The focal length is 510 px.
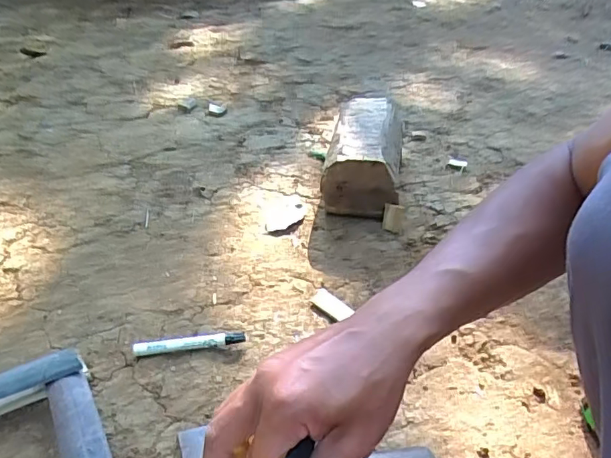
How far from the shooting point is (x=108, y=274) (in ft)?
2.614

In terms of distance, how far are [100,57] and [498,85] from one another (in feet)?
3.992

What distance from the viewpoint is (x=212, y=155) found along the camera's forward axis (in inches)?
43.60

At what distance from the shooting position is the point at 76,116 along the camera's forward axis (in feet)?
4.125

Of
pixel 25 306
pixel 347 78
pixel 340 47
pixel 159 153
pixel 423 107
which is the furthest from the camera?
pixel 340 47

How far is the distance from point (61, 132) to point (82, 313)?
621mm

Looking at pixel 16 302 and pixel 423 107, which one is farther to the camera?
pixel 423 107

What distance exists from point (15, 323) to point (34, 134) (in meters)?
0.615

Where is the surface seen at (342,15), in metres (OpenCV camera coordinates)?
(0.141, -0.831, 1.998)

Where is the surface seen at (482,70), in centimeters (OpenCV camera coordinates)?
(53.6, -48.0, 156.8)

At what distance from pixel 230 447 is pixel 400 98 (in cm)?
121.1

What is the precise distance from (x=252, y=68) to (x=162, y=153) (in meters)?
0.548

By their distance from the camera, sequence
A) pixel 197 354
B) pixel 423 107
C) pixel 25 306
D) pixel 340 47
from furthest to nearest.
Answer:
1. pixel 340 47
2. pixel 423 107
3. pixel 25 306
4. pixel 197 354

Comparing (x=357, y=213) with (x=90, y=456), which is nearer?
(x=90, y=456)

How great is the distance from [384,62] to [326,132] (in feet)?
1.686

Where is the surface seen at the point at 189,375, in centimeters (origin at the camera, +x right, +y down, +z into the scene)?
(-14.4, 18.3, 63.8)

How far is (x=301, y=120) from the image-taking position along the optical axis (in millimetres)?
1238

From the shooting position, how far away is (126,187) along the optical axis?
994 mm

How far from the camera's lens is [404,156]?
43.81 inches

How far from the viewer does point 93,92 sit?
1.380 m

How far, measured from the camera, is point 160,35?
185.4 cm

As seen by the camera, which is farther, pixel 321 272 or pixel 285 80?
pixel 285 80

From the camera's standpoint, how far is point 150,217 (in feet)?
2.999
